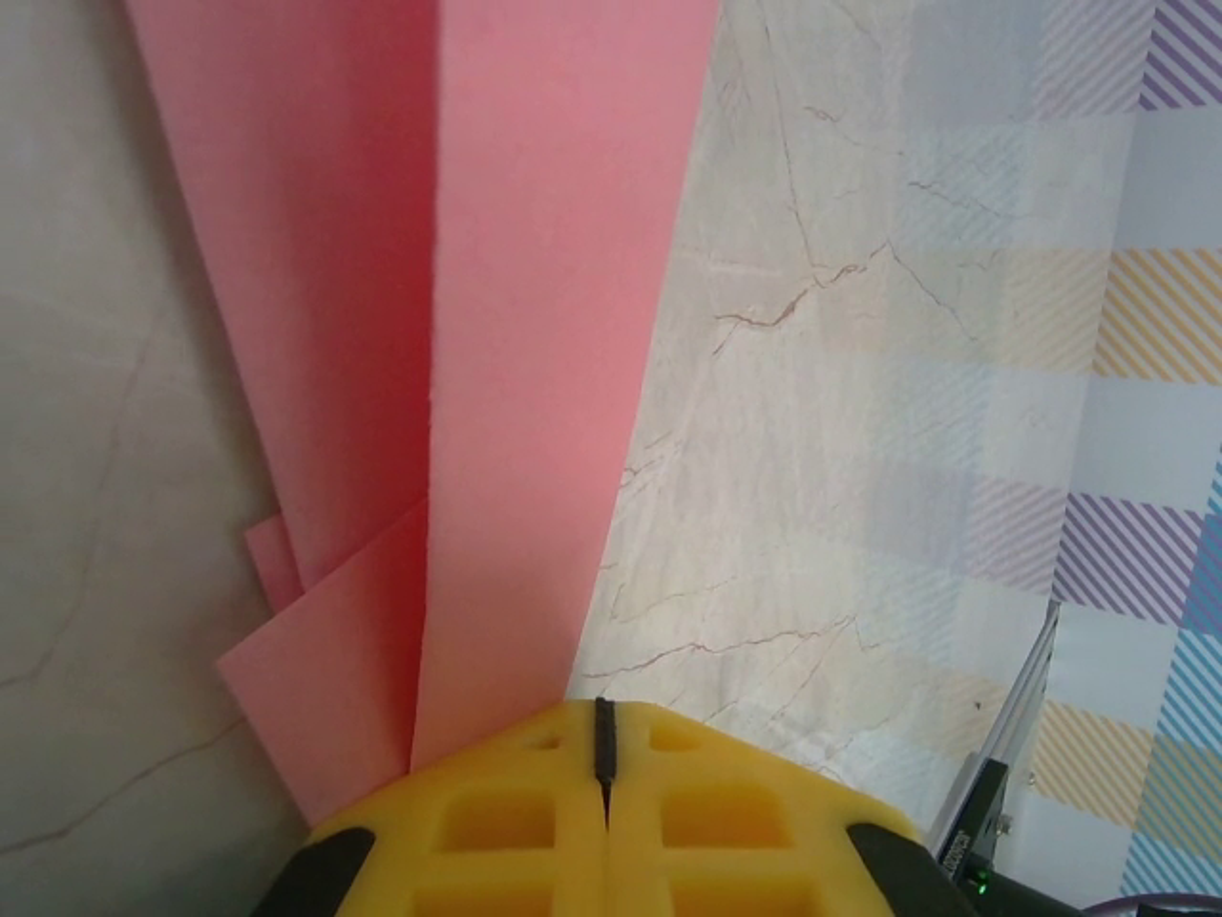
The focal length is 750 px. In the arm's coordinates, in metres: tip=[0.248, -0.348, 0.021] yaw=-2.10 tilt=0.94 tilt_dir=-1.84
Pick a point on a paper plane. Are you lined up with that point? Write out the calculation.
Paper plane: pixel (537, 344)
Where the gripper would land if lowered vertically: (571, 729)
Gap right in the image ≈ -0.010 m
Gap up in the image ≈ 0.050 m
Image right, in the arm's axes = (cos(yaw), sin(yaw)) = (cos(-2.10), sin(-2.10)) = (-0.505, -0.863)
Image up, in the arm's axes = (-sin(yaw), cos(yaw)) = (0.863, -0.505)
Move = gap right × image right + gap up × image up = -0.010 × (-0.505, -0.863) + 0.050 × (0.863, -0.505) = (0.048, -0.017) m
Goal = tip + move = (0.248, -0.348) + (0.048, -0.017) = (0.296, -0.365) m
Length of the move = √(0.048² + (-0.017)²) = 0.051 m
Lined up (within 0.02 m)? 0.051 ≥ 0.02, so no
